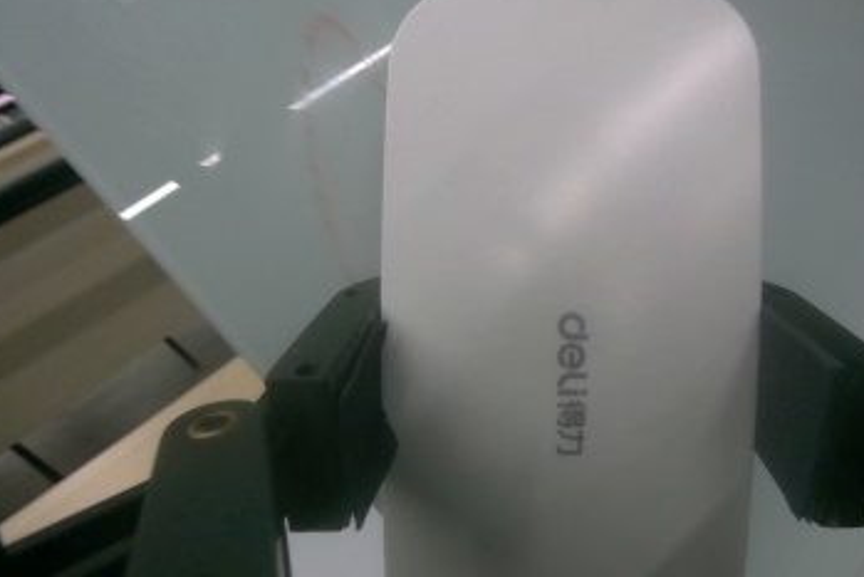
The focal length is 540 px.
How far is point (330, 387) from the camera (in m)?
0.068
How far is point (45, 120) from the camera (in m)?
0.089
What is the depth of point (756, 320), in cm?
8.5
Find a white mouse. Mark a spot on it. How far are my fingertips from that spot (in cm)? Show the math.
Where the fingertips would meet: pixel (553, 315), depth ≈ 11.4 cm
White mouse: pixel (570, 290), depth ≈ 8.3 cm
Ahead = object depth − fingertip depth = 8.3 − 11.4 = -3.1 cm
Right of the fingertips ≈ 0.0 cm
Down from the fingertips ≈ -0.6 cm
Total distance = √(ahead² + right² + down²) = √((-3.1)² + 0.0² + (-0.6)²) = 3.2 cm
